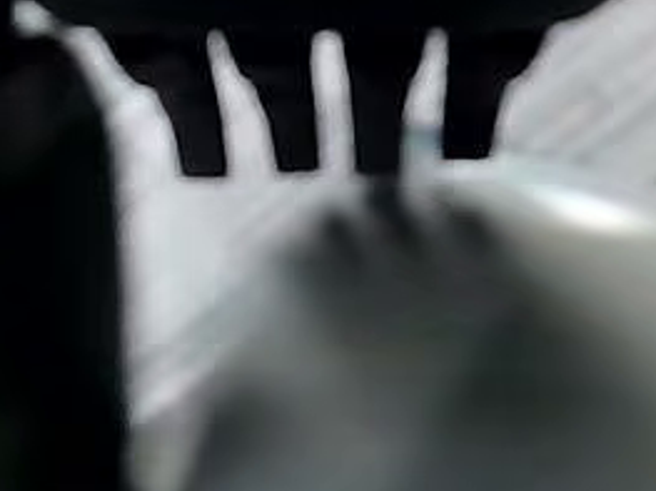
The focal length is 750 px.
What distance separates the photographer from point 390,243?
194mm

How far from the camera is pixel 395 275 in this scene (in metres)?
0.18

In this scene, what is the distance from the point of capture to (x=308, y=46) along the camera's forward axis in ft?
0.34

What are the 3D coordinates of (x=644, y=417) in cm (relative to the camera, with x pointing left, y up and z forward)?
(-5.6, -3.0, 13.4)

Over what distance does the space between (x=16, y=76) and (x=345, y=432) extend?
82 mm

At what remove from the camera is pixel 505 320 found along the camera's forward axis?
162 mm

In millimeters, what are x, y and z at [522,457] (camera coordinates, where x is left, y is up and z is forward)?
(-32, -34, 123)

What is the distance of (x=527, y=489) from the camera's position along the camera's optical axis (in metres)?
0.12

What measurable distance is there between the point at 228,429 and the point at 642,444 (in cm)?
7.0

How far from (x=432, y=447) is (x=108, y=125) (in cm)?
7.3

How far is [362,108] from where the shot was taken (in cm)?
11.5

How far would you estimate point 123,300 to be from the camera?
0.10 meters

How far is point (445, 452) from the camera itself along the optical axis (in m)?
0.12

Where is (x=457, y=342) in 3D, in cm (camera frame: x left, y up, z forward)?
(-2.6, -1.9, 15.2)

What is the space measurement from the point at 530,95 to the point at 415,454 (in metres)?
0.47

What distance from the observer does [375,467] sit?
118mm

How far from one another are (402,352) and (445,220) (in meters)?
0.07

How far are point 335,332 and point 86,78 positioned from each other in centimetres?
9.1
